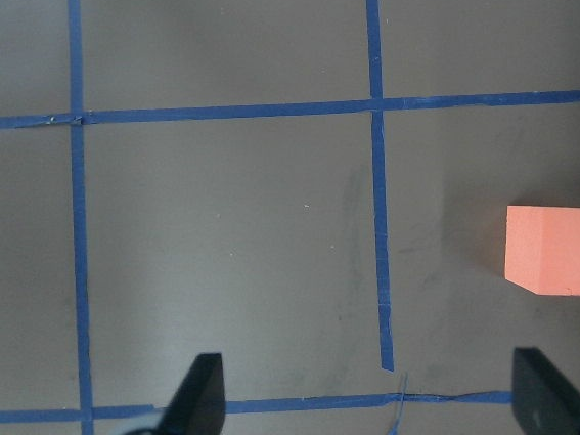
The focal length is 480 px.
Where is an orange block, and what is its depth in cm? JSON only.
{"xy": [565, 251], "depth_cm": 32.3}
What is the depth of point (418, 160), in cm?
38.4
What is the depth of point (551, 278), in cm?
32.3
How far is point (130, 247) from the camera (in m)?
0.38
